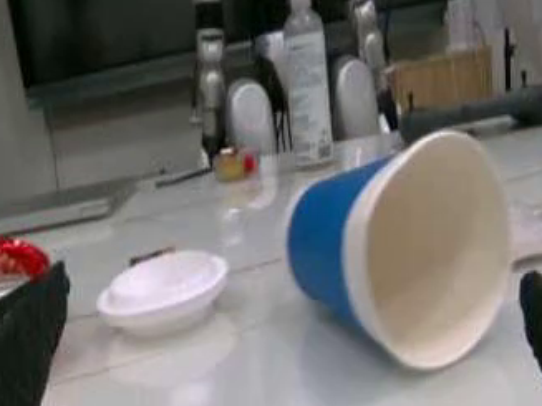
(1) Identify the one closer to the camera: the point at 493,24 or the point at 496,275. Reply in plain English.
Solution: Pretty sure it's the point at 496,275.
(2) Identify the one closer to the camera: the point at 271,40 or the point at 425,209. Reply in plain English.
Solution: Pretty sure it's the point at 425,209.
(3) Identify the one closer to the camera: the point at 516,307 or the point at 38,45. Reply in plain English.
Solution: Pretty sure it's the point at 516,307.
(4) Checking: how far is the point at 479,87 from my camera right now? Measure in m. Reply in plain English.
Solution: 2.195 m from the camera.
